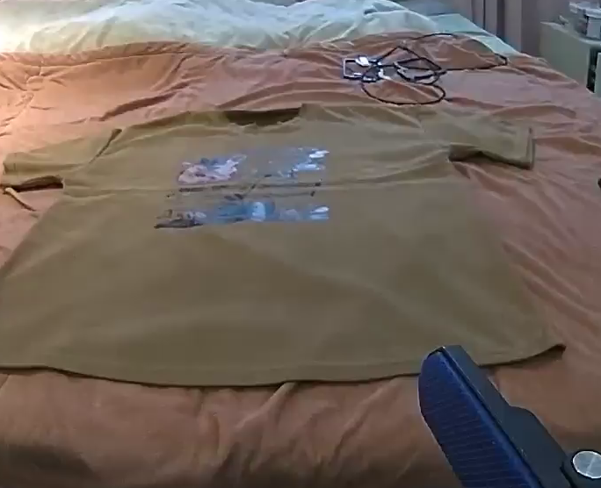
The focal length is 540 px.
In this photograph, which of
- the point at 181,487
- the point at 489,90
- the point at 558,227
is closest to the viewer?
the point at 181,487

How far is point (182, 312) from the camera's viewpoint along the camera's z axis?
43.7cm

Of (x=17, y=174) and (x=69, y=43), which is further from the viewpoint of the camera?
(x=69, y=43)

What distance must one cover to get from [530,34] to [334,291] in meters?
1.73

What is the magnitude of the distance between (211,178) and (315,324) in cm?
30.2

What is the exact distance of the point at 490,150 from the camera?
716 millimetres

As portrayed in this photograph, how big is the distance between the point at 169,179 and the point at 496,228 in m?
0.38

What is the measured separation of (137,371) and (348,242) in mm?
234

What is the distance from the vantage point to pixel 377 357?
1.290 ft

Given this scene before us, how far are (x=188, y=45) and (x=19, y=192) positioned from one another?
635 millimetres

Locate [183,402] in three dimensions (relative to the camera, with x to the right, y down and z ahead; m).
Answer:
(-0.074, 0.105, 0.361)

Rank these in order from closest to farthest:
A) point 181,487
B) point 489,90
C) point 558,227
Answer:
point 181,487 → point 558,227 → point 489,90

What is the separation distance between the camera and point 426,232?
54.7cm

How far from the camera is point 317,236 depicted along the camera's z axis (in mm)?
541

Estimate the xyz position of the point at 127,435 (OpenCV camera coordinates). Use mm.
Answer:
(-107, 126, 343)

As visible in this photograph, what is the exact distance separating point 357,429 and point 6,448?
235 mm

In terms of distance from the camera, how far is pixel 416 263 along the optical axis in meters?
0.50

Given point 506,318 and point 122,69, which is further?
point 122,69

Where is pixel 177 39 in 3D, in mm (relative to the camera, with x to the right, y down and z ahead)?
(-273, -467, 1225)

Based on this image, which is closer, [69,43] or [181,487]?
[181,487]

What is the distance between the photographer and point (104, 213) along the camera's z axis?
59.7 centimetres

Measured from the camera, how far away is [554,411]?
0.35 metres

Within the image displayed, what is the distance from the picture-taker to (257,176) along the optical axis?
2.201 ft
